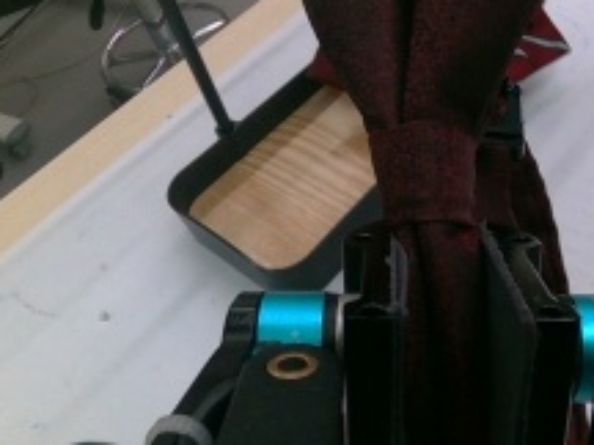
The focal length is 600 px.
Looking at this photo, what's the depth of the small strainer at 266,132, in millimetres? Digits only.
can't see any small strainer
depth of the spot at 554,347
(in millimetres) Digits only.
66
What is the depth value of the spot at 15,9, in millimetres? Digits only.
2008
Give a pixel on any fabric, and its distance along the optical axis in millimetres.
444,328, 82 millimetres
